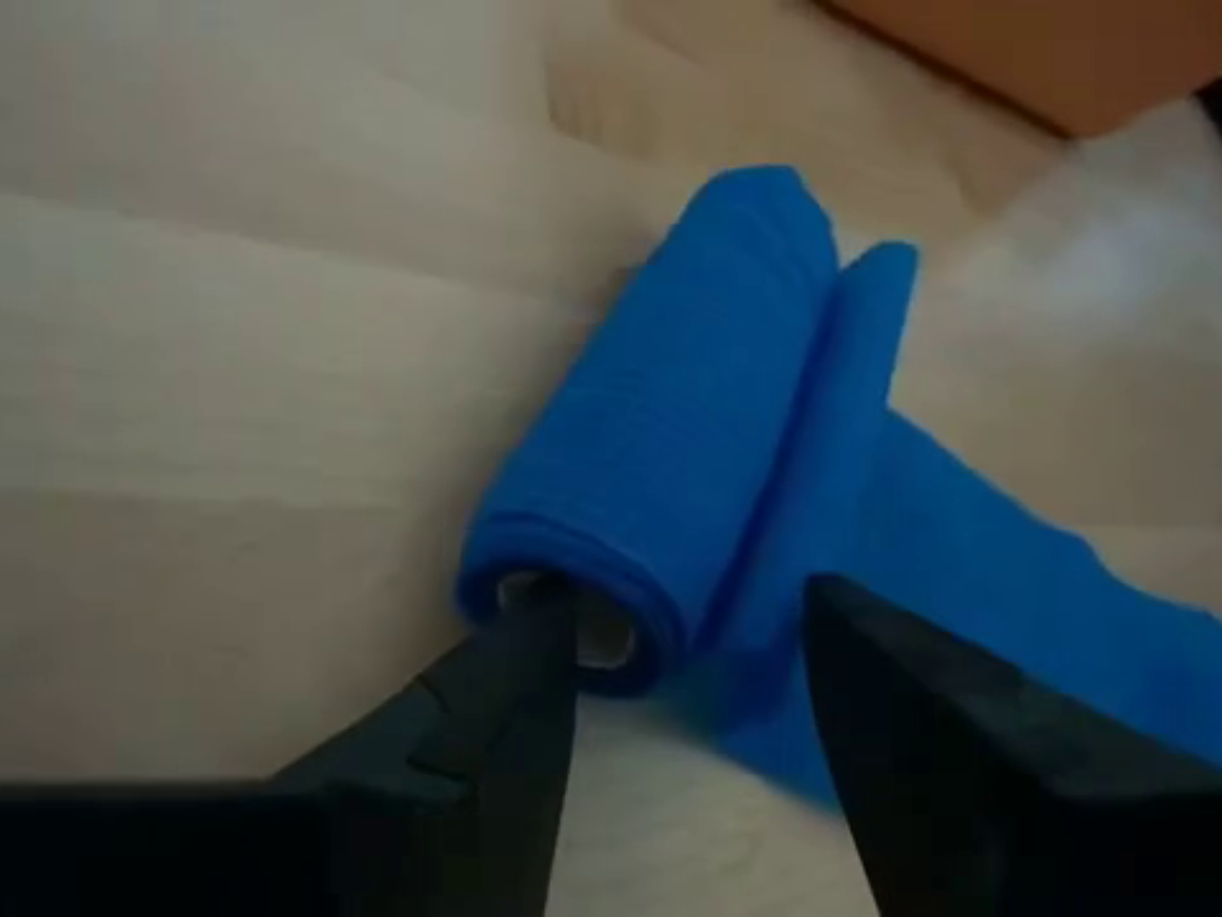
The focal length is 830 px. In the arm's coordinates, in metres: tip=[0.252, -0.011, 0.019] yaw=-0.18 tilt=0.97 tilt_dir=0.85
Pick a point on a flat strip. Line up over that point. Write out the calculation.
Flat strip: pixel (989, 587)
Where the gripper would land: (687, 609)
Offset right in the picture ≈ 0.123 m
Offset up in the picture ≈ 0.029 m
Picture right, in the arm's axes = (cos(yaw), sin(yaw)) = (cos(-0.18), sin(-0.18)) = (0.984, -0.179)
Picture up, in the arm's axes = (-sin(yaw), cos(yaw)) = (0.179, 0.984)
Move = offset right × picture right + offset up × picture up = 0.123 × (0.984, -0.179) + 0.029 × (0.179, 0.984) = (0.126, 0.007) m
Goal = tip + move = (0.252, -0.011) + (0.126, 0.007) = (0.378, -0.004) m
Length of the move = √(0.126² + 0.007²) = 0.126 m
Lined up before moving (within 0.02 m)? 0.126 ≥ 0.02, so no
